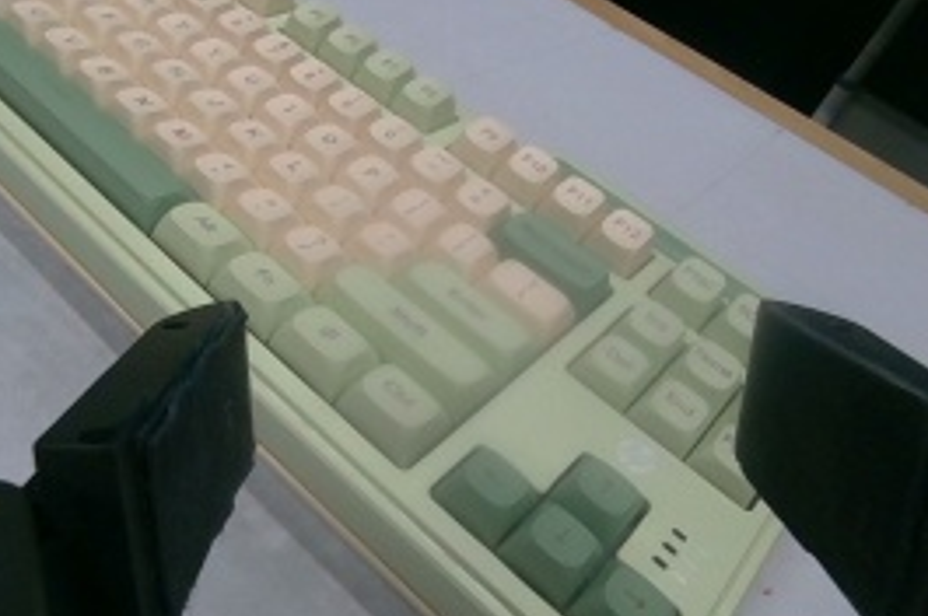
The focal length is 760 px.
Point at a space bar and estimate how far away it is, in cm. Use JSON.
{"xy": [134, 180], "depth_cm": 20.3}
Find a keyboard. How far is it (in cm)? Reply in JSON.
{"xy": [502, 334], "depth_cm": 19.8}
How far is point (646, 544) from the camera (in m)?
0.174
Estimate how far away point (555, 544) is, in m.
0.159
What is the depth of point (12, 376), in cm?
18.5
